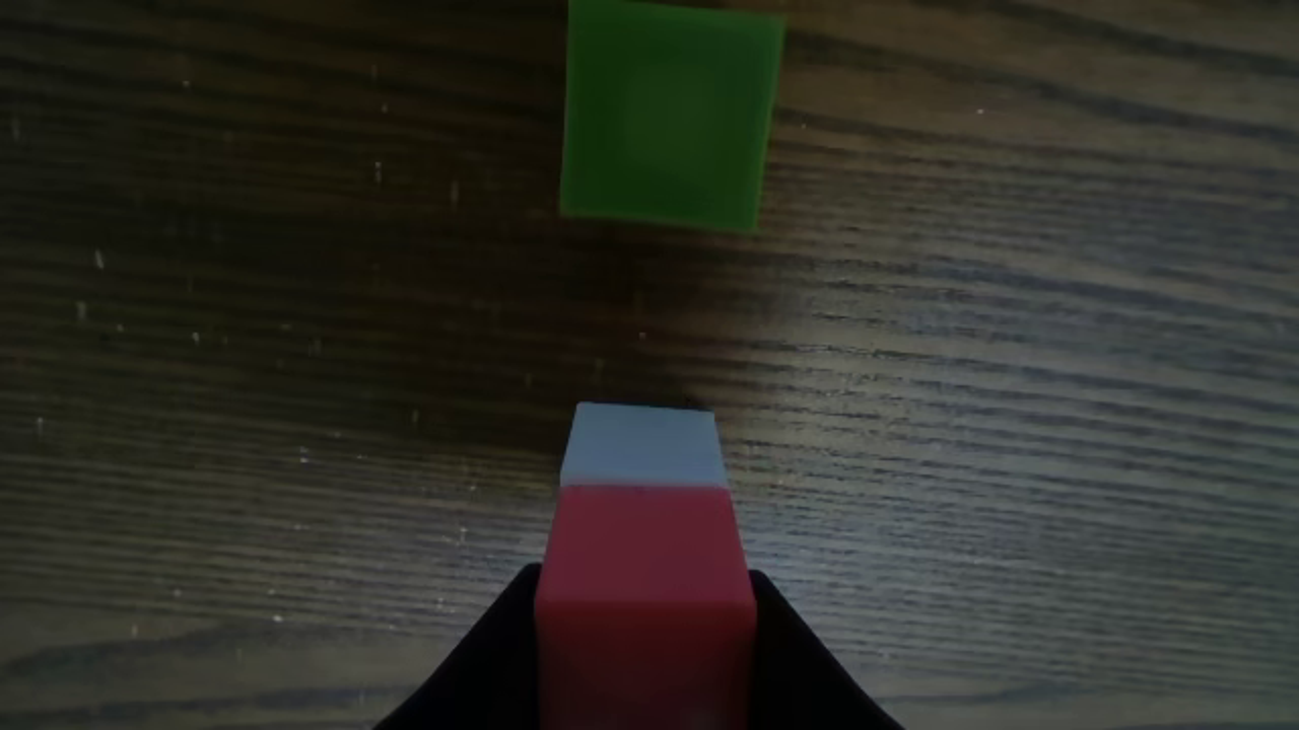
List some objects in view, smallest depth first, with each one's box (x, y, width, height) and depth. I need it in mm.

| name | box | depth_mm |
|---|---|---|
| green block | [560, 0, 223, 231] | 81 |
| white block | [560, 404, 167, 85] | 111 |

